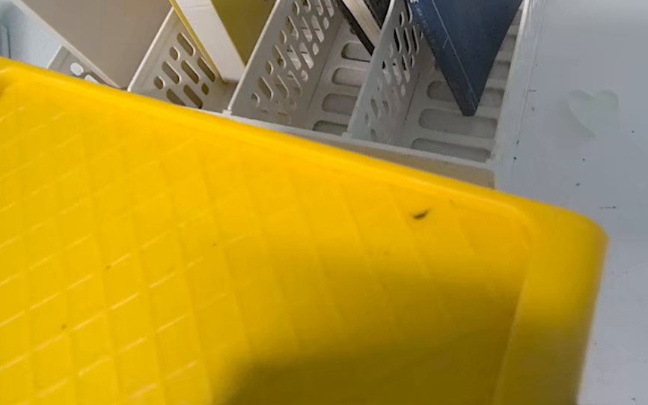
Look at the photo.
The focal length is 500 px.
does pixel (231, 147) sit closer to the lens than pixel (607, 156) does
Yes.

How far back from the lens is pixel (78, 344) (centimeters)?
The camera sees pixel (78, 344) at a depth of 12.3 centimetres.

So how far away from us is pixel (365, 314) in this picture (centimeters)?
The distance from the camera to pixel (365, 314) is 10.4 centimetres.

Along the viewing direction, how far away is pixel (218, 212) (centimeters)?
The camera's distance to pixel (218, 212) comes out to 12.4 centimetres.

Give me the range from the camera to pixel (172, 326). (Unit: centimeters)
As far as I can tell, pixel (172, 326) is 11.7 centimetres from the camera.

